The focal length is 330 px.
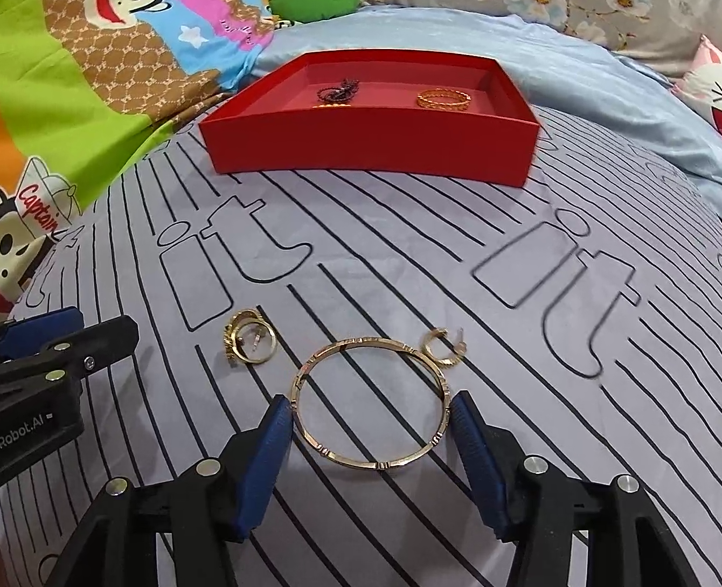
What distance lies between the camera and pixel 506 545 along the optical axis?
8.4cm

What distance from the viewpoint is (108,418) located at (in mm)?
124

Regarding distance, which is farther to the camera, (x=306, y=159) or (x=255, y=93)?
(x=255, y=93)

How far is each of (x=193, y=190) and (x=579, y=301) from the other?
0.906ft

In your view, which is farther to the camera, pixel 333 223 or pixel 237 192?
pixel 237 192

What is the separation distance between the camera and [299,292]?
0.526 feet

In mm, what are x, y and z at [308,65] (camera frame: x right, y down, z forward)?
(-70, -299, 359)

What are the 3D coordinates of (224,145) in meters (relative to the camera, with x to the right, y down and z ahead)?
(-0.104, -0.114, 0.222)

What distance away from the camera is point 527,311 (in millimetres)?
143

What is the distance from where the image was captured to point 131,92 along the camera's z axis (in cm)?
33.6

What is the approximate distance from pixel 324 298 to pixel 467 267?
0.238 feet

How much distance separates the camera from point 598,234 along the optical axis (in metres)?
0.173

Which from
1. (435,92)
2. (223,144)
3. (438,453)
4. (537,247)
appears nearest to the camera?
(438,453)

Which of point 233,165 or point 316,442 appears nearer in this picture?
point 316,442

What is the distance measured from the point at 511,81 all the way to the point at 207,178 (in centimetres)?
27.6

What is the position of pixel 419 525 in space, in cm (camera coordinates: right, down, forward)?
(2.0, 7.9, 9.4)

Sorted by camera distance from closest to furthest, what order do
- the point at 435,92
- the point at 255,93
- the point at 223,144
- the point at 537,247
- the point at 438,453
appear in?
the point at 438,453, the point at 537,247, the point at 223,144, the point at 255,93, the point at 435,92

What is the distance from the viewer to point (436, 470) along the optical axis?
106 mm

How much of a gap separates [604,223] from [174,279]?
0.915 feet

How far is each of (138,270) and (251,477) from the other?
6.94 inches

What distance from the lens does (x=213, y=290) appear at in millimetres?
167

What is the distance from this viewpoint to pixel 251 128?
0.207 metres

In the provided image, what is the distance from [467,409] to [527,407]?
3.5 cm
